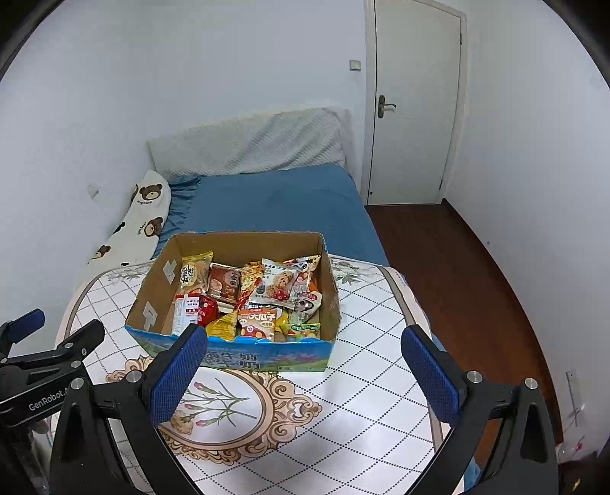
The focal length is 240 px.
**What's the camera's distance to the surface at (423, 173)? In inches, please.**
Approx. 70.1 inches

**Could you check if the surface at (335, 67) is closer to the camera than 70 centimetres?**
No

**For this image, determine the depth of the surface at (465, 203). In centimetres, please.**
Approx. 169.4 centimetres

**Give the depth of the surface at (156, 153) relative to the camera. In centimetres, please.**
Approx. 151.6 centimetres

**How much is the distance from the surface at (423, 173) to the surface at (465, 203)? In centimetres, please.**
Approx. 46.9 centimetres

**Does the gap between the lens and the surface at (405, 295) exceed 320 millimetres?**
Yes

